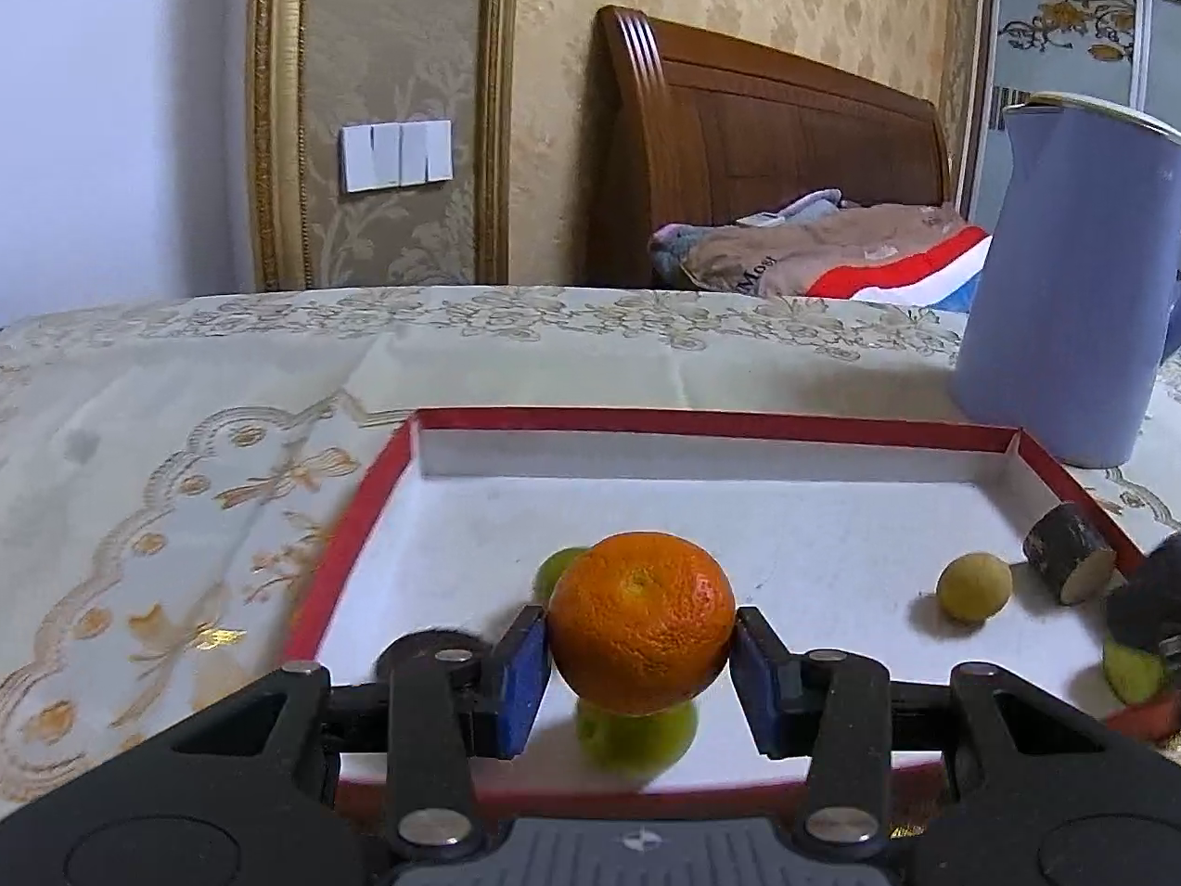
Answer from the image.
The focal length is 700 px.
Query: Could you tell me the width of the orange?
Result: 1.5 in
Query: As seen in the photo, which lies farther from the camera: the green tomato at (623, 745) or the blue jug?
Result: the blue jug
